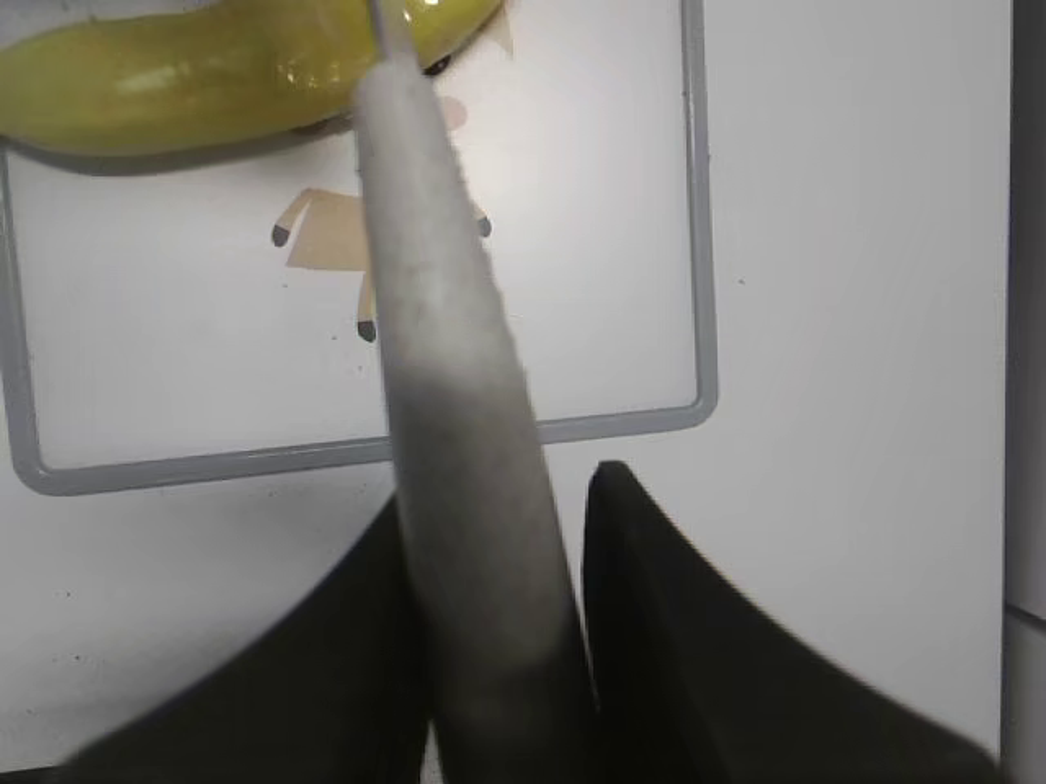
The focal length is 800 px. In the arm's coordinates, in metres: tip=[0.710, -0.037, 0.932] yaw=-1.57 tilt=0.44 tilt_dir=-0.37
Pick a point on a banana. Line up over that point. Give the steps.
Banana: pixel (198, 67)
Spot straight below the gripper: (435, 429)
Error right in the image: about -0.065 m
Error up in the image: about 0.102 m
Image right, in the arm's axes = (cos(yaw), sin(yaw)) = (cos(-1.57), sin(-1.57)) = (0.001, -1.000)
Image up, in the arm's axes = (-sin(yaw), cos(yaw)) = (1.000, 0.001)
Move = error right * image right + error up * image up = -0.065 * (0.001, -1.000) + 0.102 * (1.000, 0.001) = (0.102, 0.065) m
New position = tip + move = (0.710, -0.037) + (0.102, 0.065) = (0.812, 0.028) m
Length of the move = sqrt(0.102^2 + 0.065^2) = 0.121 m
Lined up already (within 0.02 m)? 0.121 >= 0.02, so no
